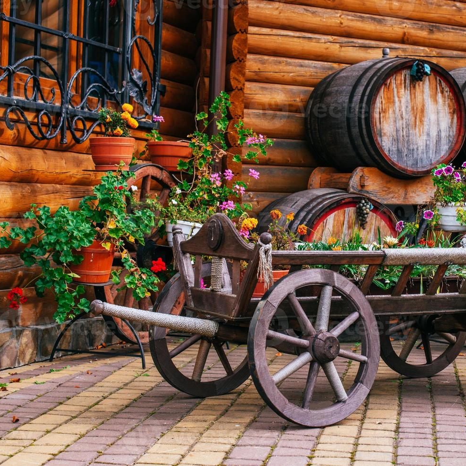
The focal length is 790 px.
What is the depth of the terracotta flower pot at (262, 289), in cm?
430.1
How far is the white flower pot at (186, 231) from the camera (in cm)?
505.9
